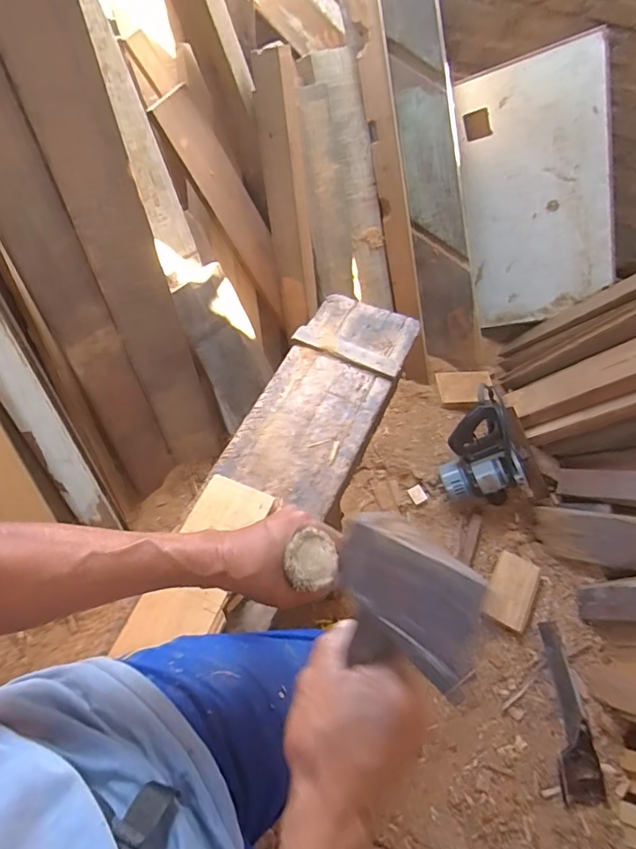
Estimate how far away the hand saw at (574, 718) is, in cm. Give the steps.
Opposite edges: (555, 625), (585, 805)
True size ≈ 40.3 cm
Size in the image = √((585 - 555)² + (805 - 625)²) = 182 px
Focal length ≈ 500 px
Depth = focal length · true size / size in the image = 500 · 40.3 / 182 = 110.7 cm
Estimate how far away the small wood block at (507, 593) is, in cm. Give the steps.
Opposite edges: (523, 558), (501, 626)
True size ≈ 17.2 cm
Size in the image = √((523 - 501)² + (626 - 558)²) = 71 px
Depth = focal length · true size / size in the image = 500 · 17.2 / 71 = 121.1 cm
